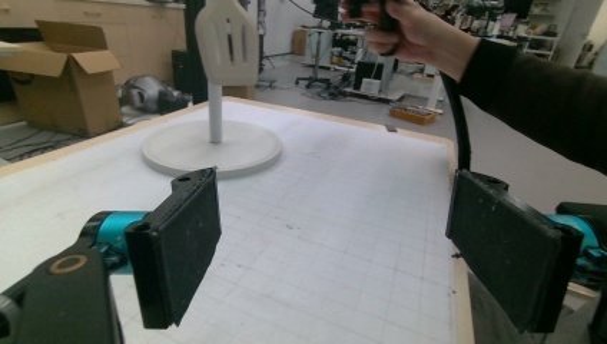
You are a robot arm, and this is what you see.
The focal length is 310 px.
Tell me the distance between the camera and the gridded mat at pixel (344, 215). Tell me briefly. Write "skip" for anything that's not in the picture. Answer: It's 354 mm away.
